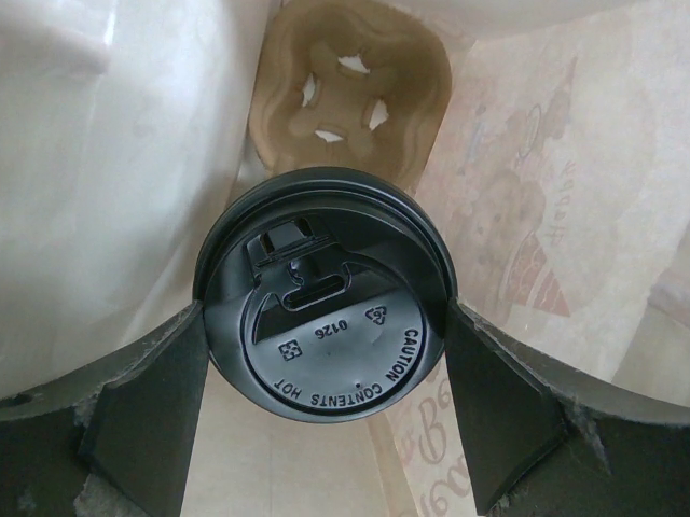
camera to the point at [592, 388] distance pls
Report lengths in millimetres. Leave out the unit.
81
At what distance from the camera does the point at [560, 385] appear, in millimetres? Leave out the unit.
82
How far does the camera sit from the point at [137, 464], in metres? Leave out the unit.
0.088
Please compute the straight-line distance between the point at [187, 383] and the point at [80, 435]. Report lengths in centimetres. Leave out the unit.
5.0
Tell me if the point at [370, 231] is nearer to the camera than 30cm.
Yep.
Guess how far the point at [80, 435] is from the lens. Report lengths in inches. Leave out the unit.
2.7
